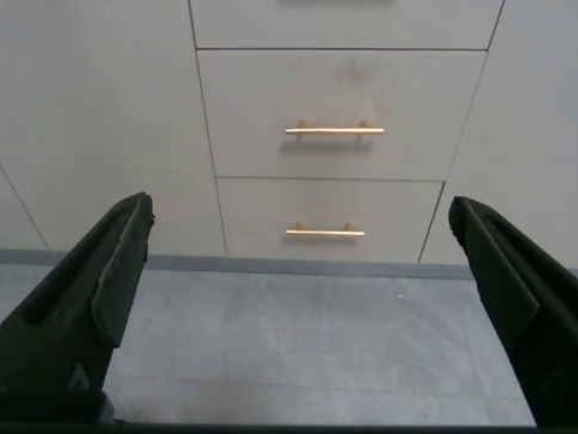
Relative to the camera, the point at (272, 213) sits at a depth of 777 millimetres.
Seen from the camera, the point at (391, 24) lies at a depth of 532 millimetres.
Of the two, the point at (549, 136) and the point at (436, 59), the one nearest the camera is the point at (436, 59).
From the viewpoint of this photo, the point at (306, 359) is 759 millimetres away.
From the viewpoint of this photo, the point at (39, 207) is 784 millimetres away.
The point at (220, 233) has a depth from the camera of 818 millimetres.
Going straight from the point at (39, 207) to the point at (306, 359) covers 621 millimetres.
